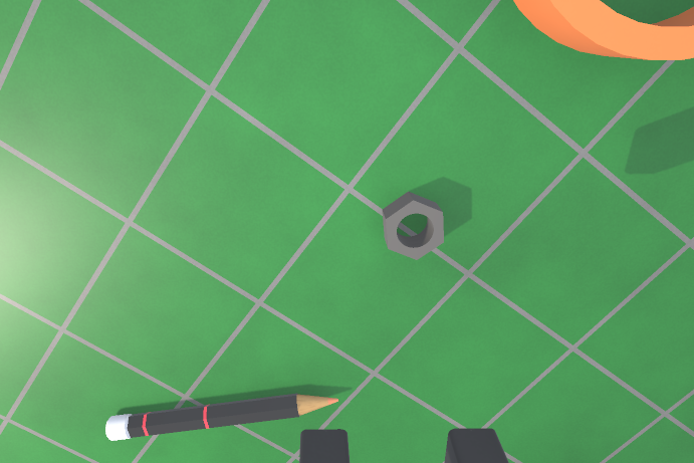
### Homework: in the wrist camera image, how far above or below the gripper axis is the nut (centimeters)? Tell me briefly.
Approximately 1.4 cm up.

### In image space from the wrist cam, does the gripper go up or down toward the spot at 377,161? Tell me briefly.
I'd say up.

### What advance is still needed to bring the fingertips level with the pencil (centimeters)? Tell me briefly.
About 7.7 cm along the axis.

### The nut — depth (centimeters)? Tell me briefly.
The depth is 17.6 cm.

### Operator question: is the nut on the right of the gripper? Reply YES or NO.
YES

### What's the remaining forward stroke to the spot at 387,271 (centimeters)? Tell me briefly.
8.7 cm or so.

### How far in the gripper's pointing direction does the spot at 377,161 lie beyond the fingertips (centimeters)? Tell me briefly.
I'd say 8.7 cm.

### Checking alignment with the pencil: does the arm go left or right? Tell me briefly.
Confirmed: left.

